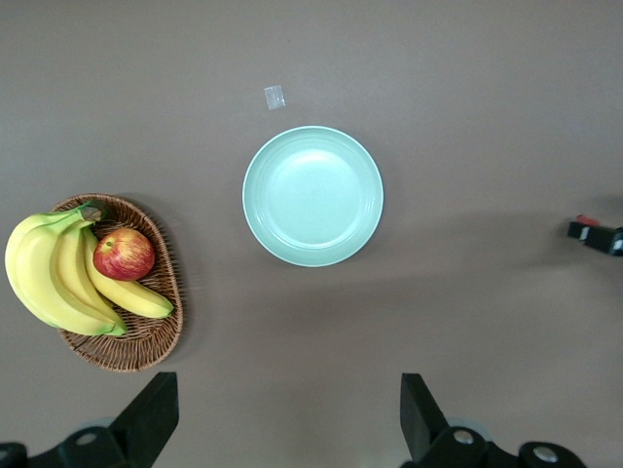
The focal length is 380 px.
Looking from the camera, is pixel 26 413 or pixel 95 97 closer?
pixel 95 97

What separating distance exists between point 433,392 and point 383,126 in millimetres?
420

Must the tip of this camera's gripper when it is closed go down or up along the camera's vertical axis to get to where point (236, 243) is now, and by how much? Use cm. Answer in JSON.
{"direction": "up", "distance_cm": 5.5}

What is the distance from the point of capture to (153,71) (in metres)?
0.529

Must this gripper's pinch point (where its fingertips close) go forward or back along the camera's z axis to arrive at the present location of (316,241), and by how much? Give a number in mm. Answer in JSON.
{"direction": "forward", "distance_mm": 393}

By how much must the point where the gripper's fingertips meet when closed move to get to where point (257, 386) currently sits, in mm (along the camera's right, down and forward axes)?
(-83, 179, 449)

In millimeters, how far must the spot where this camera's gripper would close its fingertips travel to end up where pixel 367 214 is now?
396

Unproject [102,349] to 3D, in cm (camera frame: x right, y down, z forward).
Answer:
(-33.7, 17.7, 59.6)

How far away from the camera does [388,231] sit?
1.824 ft

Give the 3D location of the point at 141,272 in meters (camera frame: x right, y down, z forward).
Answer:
(-0.245, 0.049, 0.533)

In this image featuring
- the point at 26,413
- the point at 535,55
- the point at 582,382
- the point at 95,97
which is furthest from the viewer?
the point at 26,413

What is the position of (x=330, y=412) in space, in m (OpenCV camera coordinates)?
(0.026, 0.286, 0.616)

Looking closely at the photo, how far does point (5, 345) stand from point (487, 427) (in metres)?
0.805

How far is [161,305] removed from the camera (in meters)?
0.554

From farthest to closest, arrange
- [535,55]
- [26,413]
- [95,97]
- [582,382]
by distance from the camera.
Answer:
1. [26,413]
2. [582,382]
3. [95,97]
4. [535,55]

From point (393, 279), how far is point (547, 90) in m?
0.335

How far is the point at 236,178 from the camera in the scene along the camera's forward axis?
552 millimetres

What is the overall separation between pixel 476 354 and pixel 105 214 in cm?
60.1

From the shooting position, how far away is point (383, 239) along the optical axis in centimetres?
55.8

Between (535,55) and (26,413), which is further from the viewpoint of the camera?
(26,413)

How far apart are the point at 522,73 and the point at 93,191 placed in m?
0.636

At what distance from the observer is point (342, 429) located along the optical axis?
0.621 meters

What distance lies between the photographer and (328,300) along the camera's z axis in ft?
1.903

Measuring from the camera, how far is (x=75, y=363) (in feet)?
2.041

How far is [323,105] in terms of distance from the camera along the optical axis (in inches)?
20.75

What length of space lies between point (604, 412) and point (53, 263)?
843 millimetres

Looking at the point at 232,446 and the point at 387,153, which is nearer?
the point at 387,153
